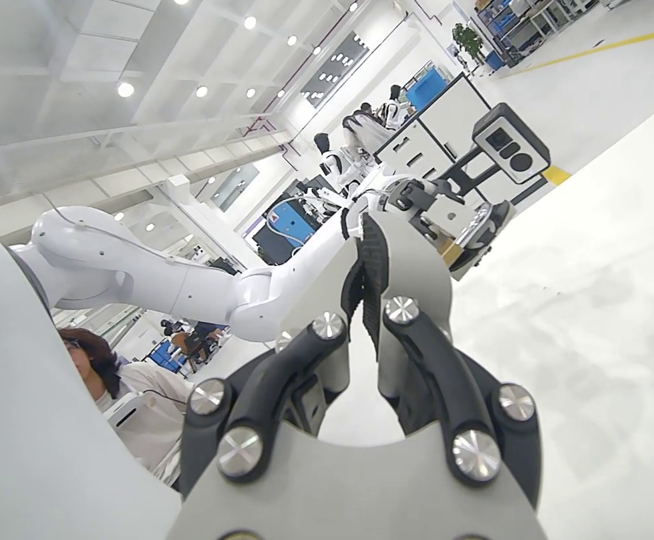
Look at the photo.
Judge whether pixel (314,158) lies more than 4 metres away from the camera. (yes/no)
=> yes
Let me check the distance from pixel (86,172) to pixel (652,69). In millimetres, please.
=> 5912 millimetres
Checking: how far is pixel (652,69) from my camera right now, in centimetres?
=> 176.7 centimetres
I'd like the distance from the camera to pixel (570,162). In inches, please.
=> 72.1 inches
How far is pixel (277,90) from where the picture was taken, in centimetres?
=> 577.5 centimetres
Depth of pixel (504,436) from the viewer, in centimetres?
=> 6.3 centimetres
